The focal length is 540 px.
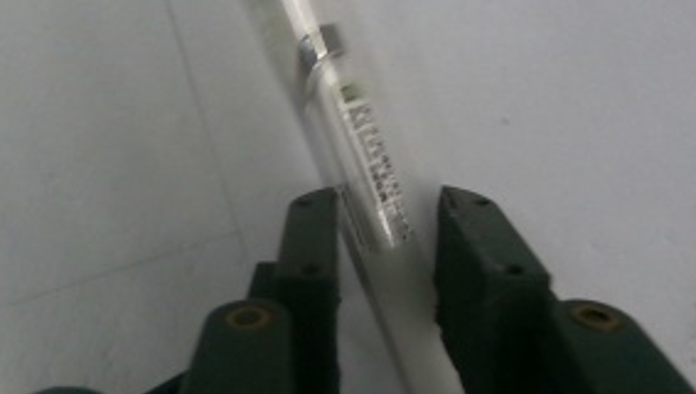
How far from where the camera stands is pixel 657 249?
11.2 cm

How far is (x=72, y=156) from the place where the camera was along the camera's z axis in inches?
4.33

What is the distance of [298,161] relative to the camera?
0.111 metres

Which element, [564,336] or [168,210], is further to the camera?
[168,210]

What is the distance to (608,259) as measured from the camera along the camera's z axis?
11.2 centimetres

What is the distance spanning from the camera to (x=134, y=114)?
11.1 centimetres

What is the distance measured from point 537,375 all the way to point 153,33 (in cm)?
9.7

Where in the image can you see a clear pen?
[362, 141]

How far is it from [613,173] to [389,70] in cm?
5.2

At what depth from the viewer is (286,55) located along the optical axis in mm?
112

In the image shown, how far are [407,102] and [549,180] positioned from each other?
0.034 metres

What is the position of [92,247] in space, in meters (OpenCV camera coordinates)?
(-0.053, 0.010, 0.109)

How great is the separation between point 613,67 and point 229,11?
0.267 feet

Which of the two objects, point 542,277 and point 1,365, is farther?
point 1,365

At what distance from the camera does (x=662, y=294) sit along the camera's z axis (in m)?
0.112

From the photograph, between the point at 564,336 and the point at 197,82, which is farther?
the point at 197,82

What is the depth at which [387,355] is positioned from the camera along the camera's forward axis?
0.346 ft

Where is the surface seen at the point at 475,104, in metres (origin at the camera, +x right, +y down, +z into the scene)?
(0.027, -0.019, 0.112)
